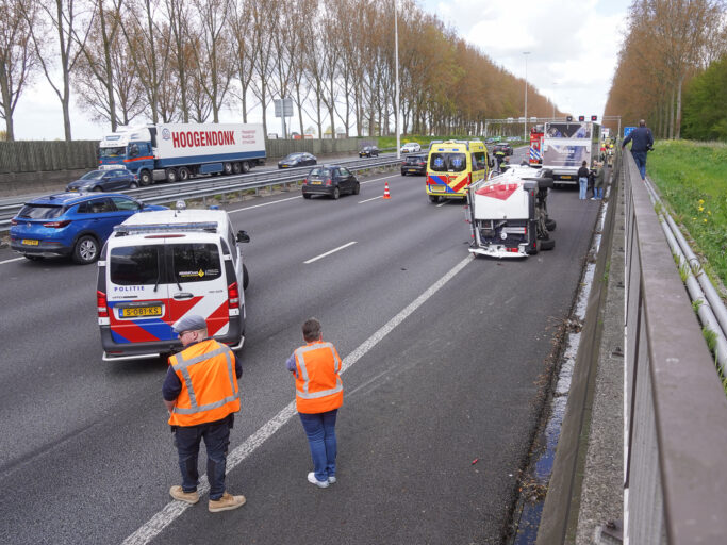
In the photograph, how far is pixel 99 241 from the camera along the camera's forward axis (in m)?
15.1

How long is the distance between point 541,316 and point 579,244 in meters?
6.56

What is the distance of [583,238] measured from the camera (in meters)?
16.1

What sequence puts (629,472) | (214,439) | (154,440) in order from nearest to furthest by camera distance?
(629,472) < (214,439) < (154,440)

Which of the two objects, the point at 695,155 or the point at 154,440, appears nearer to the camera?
the point at 154,440

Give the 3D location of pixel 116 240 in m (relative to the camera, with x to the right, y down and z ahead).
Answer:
(-3.11, -0.41, 7.53)

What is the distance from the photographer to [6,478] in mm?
5402

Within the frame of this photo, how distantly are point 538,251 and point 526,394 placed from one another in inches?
314

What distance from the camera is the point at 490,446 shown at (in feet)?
18.6

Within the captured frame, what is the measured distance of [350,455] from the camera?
565 cm

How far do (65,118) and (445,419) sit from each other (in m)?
45.9

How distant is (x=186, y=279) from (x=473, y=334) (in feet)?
13.6

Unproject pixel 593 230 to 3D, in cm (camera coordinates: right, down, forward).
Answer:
(664, -122, 1743)

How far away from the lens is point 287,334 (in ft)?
30.0

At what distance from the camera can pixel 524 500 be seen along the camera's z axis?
15.8ft

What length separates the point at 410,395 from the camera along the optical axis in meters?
6.86

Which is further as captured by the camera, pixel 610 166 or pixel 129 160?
pixel 610 166

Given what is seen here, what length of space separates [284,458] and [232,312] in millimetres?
2673

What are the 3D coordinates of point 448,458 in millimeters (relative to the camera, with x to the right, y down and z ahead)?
(777, 1694, 5492)

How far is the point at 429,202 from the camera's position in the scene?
995 inches

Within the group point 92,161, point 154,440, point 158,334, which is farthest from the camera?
point 92,161

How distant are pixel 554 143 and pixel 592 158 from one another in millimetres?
2090

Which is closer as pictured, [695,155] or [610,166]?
[695,155]
